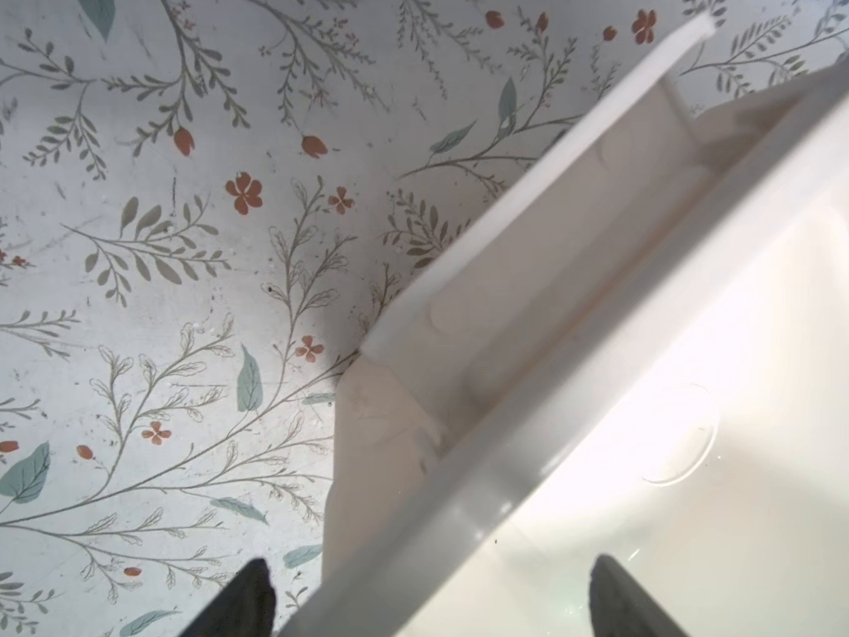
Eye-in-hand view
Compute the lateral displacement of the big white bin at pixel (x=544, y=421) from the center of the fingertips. From here, 0.021 meters to the right.
